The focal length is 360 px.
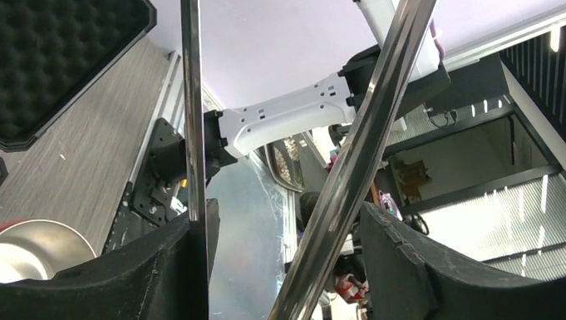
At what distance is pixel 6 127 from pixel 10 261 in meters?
0.126

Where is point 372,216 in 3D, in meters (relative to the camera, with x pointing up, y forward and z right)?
(-0.019, 0.119, 0.030)

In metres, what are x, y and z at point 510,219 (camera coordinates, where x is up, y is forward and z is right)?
(-0.674, 3.991, 2.603)

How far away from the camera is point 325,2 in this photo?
720 mm

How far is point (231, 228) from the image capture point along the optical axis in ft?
2.517

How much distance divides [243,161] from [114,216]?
17.87 inches

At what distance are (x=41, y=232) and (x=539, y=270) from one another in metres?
4.634

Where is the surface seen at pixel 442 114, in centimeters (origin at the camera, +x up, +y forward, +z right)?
(12.7, 97.9, 44.2)

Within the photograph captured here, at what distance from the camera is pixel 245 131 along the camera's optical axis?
52.4cm

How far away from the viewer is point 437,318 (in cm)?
6.5

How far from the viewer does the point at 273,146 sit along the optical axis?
1.088 meters

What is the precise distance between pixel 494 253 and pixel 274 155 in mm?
3890

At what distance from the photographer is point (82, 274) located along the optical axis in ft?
0.229

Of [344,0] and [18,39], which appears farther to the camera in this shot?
[344,0]

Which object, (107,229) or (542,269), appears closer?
(107,229)

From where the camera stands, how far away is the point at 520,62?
4.262 m

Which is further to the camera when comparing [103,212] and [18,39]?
[103,212]

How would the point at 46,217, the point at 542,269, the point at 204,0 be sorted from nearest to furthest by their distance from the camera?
the point at 46,217, the point at 204,0, the point at 542,269

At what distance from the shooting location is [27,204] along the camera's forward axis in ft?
1.292

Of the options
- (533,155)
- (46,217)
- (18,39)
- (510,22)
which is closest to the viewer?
(18,39)

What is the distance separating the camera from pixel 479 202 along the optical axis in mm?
4163

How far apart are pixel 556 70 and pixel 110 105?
14.862 ft

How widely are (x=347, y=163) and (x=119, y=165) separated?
1.654 ft
